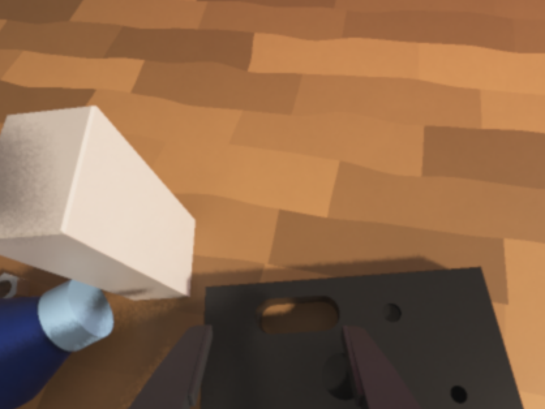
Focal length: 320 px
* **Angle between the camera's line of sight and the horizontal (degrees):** 62
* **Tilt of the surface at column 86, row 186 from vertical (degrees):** 0
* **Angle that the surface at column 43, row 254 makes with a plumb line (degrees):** 0
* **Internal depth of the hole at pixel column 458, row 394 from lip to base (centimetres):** 1
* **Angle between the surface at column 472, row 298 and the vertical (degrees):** 90
